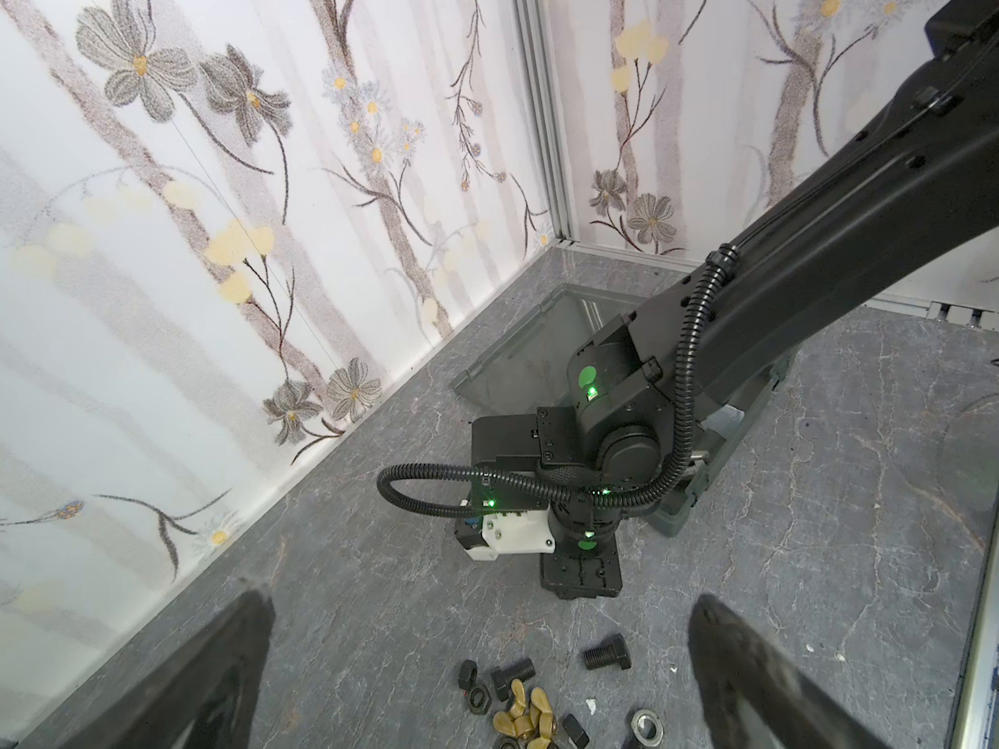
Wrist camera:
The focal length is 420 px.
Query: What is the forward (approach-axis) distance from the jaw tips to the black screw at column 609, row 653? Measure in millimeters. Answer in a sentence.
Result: The forward distance from the fingertips along the gripper's axis to the black screw at column 609, row 653 is 171 mm.
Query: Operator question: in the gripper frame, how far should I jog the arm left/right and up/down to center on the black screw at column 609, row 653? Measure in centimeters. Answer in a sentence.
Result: Aligning the claw with the black screw at column 609, row 653 in the gripper's own frame takes 12.3 cm to the right and 30.5 cm down.
